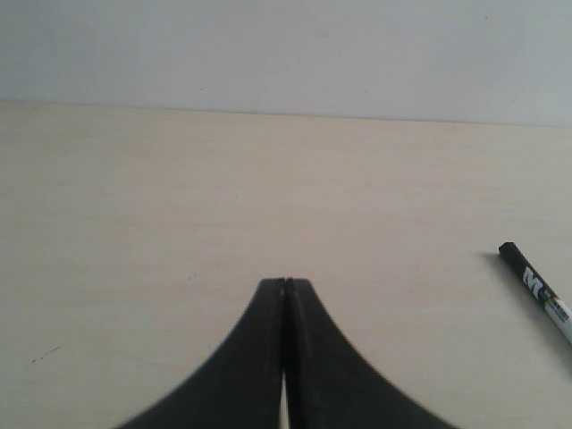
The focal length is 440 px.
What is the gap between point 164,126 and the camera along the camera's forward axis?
61.8 centimetres

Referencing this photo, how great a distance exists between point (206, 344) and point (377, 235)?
0.208 meters

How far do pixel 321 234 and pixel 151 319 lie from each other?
0.594 ft

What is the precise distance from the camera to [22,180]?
47.5 cm

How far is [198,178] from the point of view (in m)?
0.510

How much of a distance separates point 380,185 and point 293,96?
0.222m

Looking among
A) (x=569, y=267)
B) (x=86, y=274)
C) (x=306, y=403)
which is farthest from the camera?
(x=569, y=267)

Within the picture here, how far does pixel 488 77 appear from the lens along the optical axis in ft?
2.239

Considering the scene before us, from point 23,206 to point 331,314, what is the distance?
0.318 metres

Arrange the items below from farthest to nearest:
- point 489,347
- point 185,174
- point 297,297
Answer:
point 185,174, point 489,347, point 297,297

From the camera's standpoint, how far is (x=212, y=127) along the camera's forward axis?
628mm

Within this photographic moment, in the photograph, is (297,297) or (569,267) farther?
(569,267)

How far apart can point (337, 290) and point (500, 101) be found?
0.505 meters

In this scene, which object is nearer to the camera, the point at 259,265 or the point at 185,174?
the point at 259,265

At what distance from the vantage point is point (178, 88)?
0.650 meters

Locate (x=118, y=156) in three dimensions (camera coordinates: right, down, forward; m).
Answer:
(-0.201, -0.046, 0.536)

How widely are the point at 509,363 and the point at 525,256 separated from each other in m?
0.145

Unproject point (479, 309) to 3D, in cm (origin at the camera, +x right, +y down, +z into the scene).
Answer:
(16.4, 9.6, 37.2)

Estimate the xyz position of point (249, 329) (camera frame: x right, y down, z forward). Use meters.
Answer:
(-0.007, 0.027, 0.088)

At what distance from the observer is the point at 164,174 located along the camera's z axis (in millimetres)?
509

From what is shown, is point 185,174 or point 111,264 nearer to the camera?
point 111,264

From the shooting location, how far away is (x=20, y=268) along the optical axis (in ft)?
1.207

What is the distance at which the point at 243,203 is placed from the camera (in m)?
0.474
